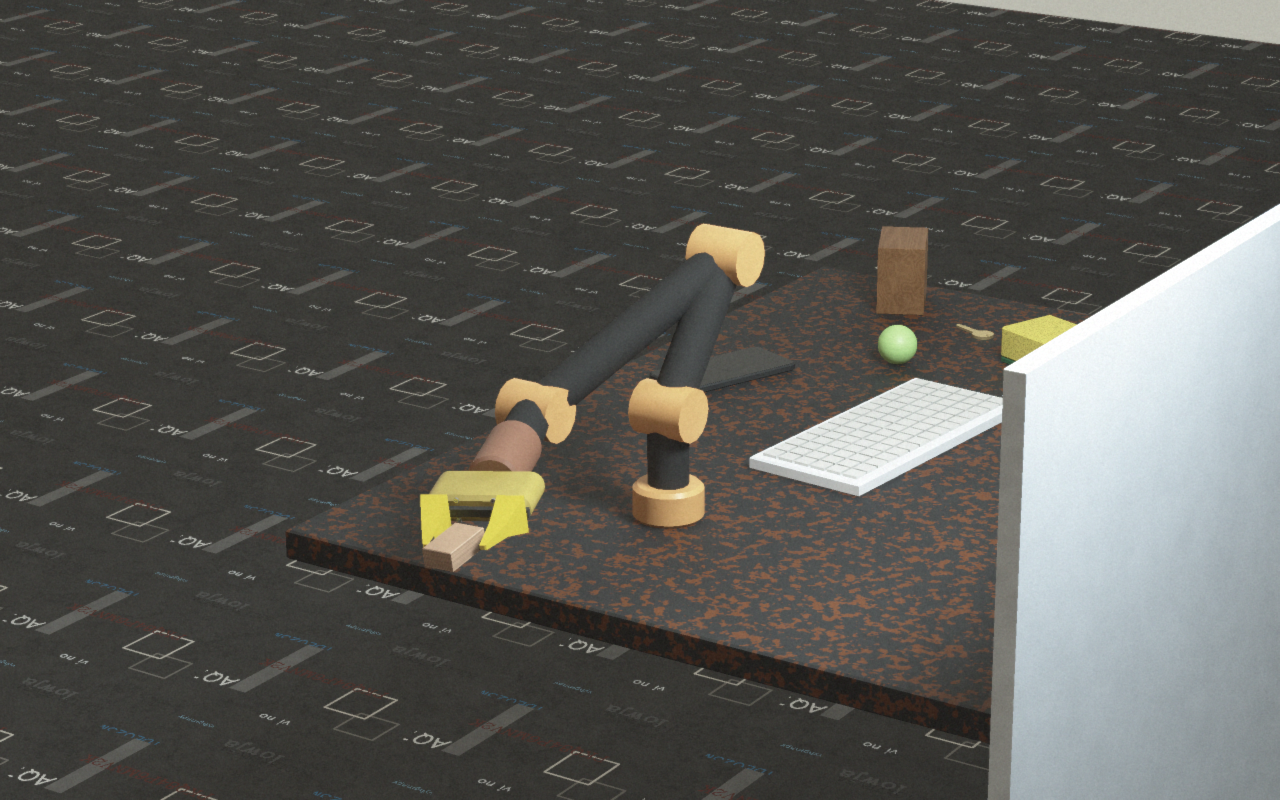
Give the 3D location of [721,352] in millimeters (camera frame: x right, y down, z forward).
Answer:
(90, -52, 3425)

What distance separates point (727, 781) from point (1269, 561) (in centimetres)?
111.7

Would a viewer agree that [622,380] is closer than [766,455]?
No

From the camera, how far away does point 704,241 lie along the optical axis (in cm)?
294.8

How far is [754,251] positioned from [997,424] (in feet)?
1.29

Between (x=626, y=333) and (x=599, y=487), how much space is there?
0.636 ft

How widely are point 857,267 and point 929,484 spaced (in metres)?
2.99

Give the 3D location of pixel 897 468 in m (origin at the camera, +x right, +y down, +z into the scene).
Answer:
(0.253, 0.067, 3.054)

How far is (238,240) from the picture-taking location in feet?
20.32

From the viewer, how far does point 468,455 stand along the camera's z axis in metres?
3.12

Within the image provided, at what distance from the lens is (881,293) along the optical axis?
139.53 inches

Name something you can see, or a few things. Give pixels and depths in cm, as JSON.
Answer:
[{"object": "key", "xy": [977, 333], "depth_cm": 347.3}, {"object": "phone", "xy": [740, 368], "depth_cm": 334.8}]

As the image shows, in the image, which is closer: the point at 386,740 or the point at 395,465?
the point at 386,740

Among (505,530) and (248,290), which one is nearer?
(505,530)

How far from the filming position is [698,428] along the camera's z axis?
2923 mm

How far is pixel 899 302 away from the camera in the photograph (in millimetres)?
3545

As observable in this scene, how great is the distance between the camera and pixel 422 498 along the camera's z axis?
2.72 m

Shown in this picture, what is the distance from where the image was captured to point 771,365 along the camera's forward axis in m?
3.36
